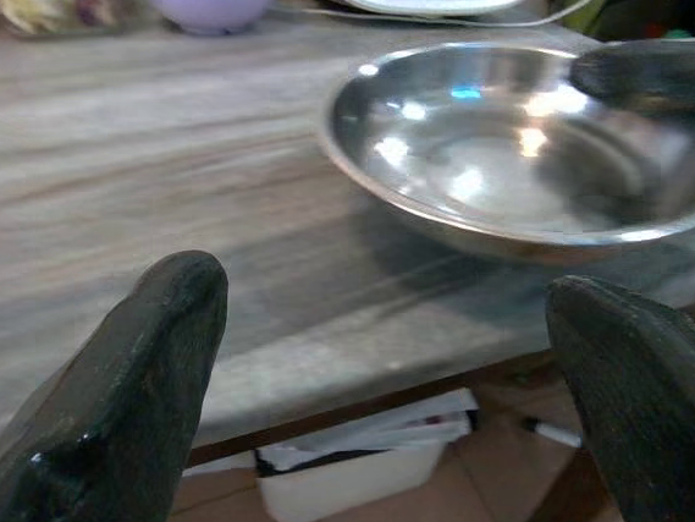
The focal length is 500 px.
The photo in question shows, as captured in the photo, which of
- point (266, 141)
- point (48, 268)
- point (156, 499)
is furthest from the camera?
point (266, 141)

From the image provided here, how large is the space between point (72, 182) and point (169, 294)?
0.644ft

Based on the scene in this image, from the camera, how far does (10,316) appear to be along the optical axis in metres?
0.172

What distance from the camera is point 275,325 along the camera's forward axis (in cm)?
17.2

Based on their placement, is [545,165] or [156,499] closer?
[156,499]

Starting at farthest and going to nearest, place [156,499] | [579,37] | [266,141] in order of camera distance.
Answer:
1. [579,37]
2. [266,141]
3. [156,499]

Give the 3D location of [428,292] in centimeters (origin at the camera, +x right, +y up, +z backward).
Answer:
(3.0, -1.2, -18.7)

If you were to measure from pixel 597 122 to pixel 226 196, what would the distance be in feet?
0.595

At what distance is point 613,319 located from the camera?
7.8cm

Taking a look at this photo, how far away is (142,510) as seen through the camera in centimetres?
6.7

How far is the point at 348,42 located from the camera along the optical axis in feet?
1.384

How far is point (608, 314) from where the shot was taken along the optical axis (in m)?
0.080

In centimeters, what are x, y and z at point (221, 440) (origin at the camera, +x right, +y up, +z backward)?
(-3.7, -5.3, -14.8)

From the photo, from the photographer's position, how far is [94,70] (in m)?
0.354

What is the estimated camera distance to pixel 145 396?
0.211ft

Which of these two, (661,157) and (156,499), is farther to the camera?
(661,157)

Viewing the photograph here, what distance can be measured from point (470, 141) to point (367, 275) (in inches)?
4.09

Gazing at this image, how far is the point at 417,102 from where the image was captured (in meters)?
0.252

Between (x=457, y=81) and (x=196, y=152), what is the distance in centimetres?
14.2

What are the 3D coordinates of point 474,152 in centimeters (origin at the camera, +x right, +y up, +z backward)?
(6.4, 5.4, -24.7)

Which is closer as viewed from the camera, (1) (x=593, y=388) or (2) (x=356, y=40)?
(1) (x=593, y=388)

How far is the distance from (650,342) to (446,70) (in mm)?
212

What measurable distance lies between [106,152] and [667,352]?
26.9 centimetres
